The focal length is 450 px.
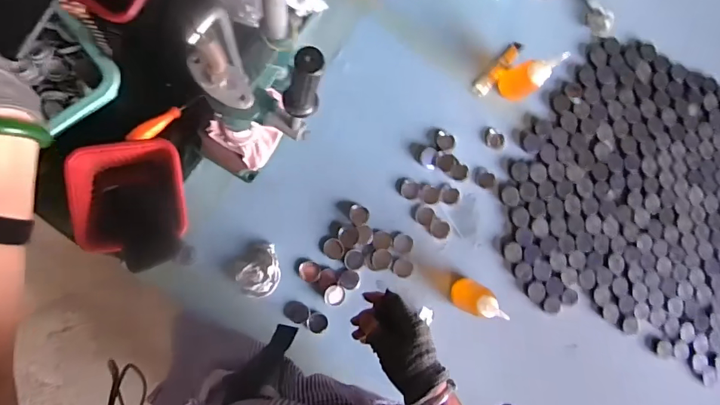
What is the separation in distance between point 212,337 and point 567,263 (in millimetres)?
609

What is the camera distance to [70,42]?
0.64 metres

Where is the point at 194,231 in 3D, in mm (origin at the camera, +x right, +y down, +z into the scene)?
(-253, 44, 683)

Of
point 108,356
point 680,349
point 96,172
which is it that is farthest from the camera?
point 108,356

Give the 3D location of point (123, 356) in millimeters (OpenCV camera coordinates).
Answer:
(-742, 484, 1395)

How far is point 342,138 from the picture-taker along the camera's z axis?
29.47 inches

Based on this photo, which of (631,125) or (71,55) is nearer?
(71,55)

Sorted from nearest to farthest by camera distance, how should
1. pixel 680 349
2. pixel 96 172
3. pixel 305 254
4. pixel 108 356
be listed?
pixel 96 172, pixel 305 254, pixel 680 349, pixel 108 356

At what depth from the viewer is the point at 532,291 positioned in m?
0.79

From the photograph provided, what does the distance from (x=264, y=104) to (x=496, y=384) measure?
66.1 centimetres

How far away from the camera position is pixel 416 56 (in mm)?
802

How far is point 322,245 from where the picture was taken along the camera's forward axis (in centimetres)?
74.9

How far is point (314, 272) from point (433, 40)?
0.46m

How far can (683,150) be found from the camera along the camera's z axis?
2.762 ft

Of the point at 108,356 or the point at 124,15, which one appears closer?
the point at 124,15

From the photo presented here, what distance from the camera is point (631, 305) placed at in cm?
80.9

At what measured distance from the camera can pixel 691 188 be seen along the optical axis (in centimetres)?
84.4

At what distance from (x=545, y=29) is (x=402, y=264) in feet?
1.66

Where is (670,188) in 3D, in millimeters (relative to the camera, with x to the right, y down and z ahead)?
(583, -26, 835)

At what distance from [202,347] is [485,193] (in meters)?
0.52

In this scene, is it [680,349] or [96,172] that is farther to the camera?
[680,349]

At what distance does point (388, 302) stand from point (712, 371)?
73.9cm

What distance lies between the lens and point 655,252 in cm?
82.4
